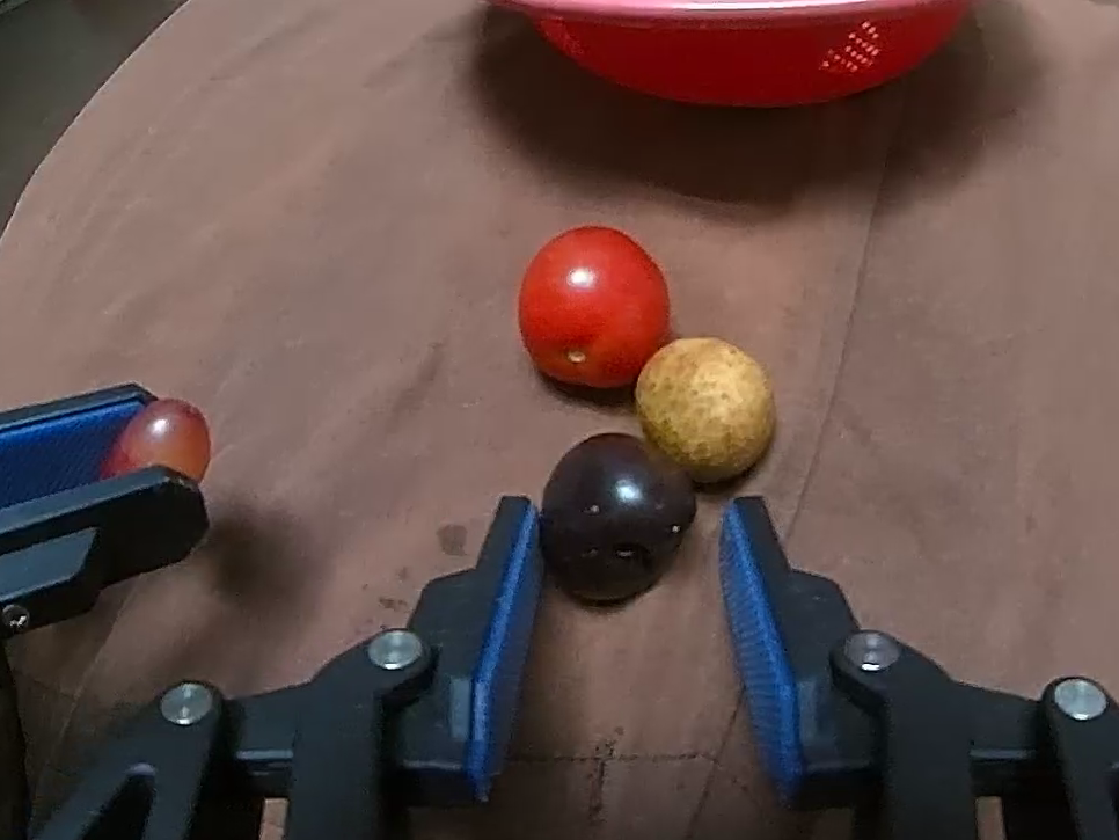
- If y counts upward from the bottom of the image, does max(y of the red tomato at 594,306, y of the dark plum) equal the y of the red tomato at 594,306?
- Yes.
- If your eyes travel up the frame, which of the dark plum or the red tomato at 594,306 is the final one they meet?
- The red tomato.
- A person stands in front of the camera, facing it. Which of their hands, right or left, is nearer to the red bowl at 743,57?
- Left.
